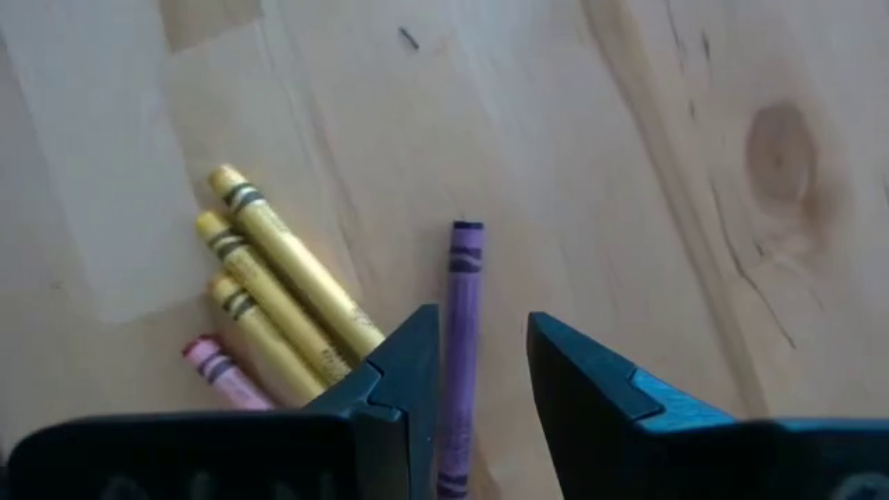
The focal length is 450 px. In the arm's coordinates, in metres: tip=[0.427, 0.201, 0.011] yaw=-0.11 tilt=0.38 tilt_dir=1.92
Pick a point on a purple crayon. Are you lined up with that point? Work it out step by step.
Purple crayon: pixel (461, 346)
Spot straight below the gripper: (500, 318)
Error right in the image ≈ -0.010 m
Error up in the image ≈ -0.007 m
Image right, in the arm's axes = (cos(yaw), sin(yaw)) = (cos(-0.11), sin(-0.11)) = (0.994, -0.110)
Image up, in the arm's axes = (-sin(yaw), cos(yaw)) = (0.110, 0.994)
Move = error right × image right + error up × image up = -0.010 × (0.994, -0.110) + (-0.007) × (0.110, 0.994) = (-0.011, -0.006) m
New position = tip + move = (0.427, 0.201) + (-0.011, -0.006) = (0.416, 0.195) m
Distance to move = √((-0.011)² + (-0.006)²) = 0.013 m
Lined up (within 0.02 m)? 0.013 < 0.02, so yes
